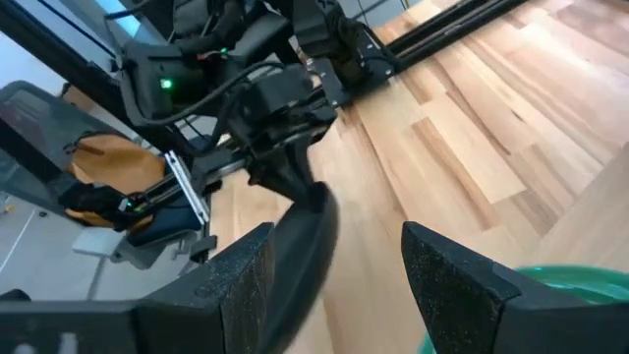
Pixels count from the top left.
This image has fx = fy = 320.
In gripper terms, how much left/right and up/down until the tool tip points at the black plate at <306, 250>? (Unit: cm) No need to be exact.
Answer:
2 cm left; 10 cm down
Estimate how much forward motion is left before the fingertips come level with the black plate at <306, 250>. (Unit: cm) No need to be exact.
Answer:
about 15 cm
